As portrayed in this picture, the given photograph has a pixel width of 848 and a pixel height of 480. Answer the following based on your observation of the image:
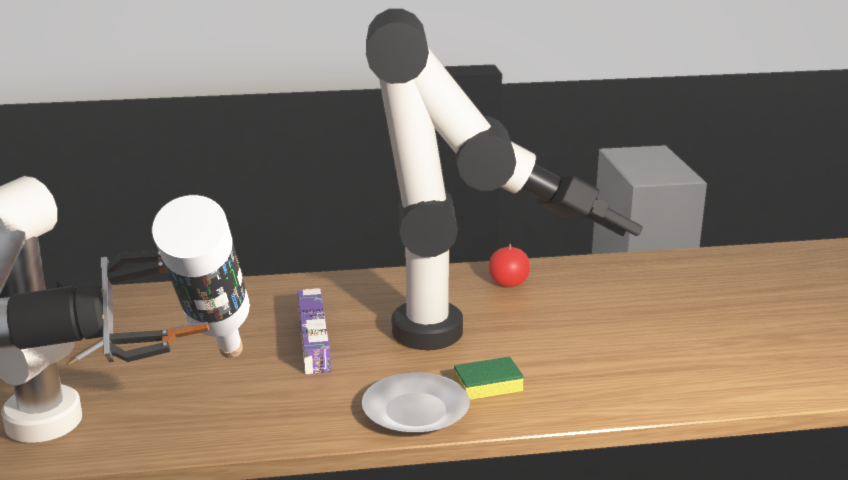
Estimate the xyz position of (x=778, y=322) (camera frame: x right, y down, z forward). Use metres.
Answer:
(0.578, 0.134, 1.678)

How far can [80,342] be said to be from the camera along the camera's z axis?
1.62 meters

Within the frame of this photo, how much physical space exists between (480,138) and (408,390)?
377mm

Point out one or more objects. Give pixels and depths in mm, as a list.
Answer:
- box (313, 331): 1570 mm
- plate (415, 402): 1459 mm

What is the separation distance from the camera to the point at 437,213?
1.51 metres

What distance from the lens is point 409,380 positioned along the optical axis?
1495 millimetres

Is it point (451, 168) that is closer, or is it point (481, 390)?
point (481, 390)

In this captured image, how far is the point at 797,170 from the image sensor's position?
488.0 cm

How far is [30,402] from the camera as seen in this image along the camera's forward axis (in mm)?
1373

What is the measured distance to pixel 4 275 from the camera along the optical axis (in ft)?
4.01

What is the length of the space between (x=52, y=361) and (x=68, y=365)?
7.94 inches

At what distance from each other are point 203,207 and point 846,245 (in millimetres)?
1354

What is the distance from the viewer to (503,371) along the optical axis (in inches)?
58.64

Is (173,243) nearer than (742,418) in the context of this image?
Yes

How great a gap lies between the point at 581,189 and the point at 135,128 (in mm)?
4390

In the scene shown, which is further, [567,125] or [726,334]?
[567,125]

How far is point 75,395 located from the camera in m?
1.42

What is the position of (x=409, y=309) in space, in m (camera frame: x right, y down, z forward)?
(-0.023, 0.109, 1.610)
